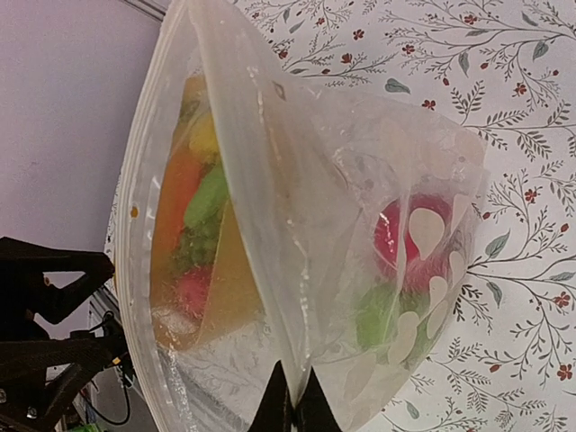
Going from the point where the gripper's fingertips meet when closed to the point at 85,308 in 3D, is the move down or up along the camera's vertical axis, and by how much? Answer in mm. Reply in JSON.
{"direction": "down", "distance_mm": 203}

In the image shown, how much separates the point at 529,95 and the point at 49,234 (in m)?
0.886

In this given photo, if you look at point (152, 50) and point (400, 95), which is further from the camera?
point (152, 50)

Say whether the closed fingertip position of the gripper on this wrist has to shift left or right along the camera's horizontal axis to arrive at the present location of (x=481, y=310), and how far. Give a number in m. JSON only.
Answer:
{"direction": "right", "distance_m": 0.183}

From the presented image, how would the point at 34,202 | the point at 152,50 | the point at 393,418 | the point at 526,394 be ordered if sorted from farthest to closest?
the point at 152,50 → the point at 34,202 → the point at 393,418 → the point at 526,394

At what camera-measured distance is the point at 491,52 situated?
0.255 metres

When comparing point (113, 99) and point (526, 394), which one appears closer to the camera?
point (526, 394)

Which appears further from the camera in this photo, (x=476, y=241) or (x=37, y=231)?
(x=37, y=231)

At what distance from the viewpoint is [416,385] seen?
0.268m

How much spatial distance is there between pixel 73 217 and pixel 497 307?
80.5cm

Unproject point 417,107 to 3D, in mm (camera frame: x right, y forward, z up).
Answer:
(138, 299, 115)

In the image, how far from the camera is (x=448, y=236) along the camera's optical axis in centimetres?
25.0

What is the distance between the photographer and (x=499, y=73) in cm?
25.1

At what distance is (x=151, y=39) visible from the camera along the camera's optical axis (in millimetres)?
644

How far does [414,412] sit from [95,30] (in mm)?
897

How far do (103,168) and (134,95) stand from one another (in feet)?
0.644

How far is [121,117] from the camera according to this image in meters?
0.649

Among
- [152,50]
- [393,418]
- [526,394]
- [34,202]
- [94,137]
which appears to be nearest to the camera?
[526,394]

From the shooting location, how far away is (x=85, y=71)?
0.536 m

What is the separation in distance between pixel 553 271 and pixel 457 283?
0.329ft

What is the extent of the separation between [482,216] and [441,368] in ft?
0.516

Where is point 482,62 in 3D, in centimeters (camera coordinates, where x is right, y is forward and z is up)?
(21.1, 26.1, 16.6)

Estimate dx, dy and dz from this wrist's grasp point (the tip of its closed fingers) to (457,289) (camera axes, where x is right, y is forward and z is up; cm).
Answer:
(15.9, 16.4, -1.9)

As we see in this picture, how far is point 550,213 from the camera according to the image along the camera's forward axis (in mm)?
218

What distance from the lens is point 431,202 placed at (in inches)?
9.88

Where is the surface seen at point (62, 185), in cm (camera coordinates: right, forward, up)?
(-51.8, 56.7, 6.5)

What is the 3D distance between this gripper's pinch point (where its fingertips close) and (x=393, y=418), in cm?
27.4
